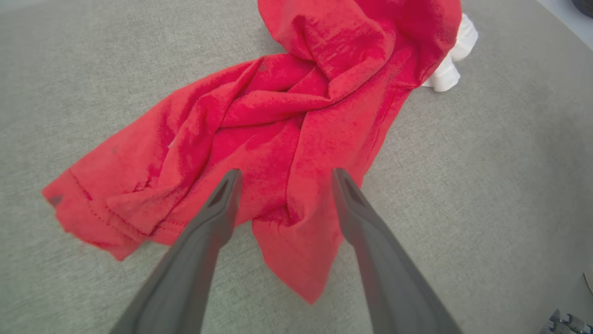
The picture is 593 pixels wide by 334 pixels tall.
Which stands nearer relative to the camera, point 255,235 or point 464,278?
point 255,235

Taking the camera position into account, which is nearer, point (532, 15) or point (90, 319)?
point (90, 319)

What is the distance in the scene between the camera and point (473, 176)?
185mm

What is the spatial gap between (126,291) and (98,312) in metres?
0.02

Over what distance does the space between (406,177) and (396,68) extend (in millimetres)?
88

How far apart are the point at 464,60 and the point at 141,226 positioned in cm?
32.7

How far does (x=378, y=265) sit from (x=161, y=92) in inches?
7.32

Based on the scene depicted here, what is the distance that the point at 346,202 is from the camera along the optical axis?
0.08 meters

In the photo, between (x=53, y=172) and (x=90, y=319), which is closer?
(x=90, y=319)

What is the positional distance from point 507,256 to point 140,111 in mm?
304

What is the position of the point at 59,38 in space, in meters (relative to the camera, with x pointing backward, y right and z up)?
(-0.191, -0.214, 0.110)

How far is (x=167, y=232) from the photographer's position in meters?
0.12

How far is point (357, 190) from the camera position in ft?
0.29

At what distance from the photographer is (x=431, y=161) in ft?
0.60

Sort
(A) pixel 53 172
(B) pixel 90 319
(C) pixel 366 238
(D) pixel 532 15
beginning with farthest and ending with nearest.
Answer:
(D) pixel 532 15 → (A) pixel 53 172 → (B) pixel 90 319 → (C) pixel 366 238

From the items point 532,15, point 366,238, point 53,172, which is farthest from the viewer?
point 532,15

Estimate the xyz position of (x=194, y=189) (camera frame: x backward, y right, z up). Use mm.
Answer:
(-130, -58, -17)

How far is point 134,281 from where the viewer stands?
12.3 centimetres

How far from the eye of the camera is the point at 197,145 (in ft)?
0.47

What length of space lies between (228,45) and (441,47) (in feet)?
0.58

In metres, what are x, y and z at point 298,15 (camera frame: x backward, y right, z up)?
(-0.136, 0.002, 0.088)

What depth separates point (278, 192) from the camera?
13.0cm

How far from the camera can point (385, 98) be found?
18.4cm
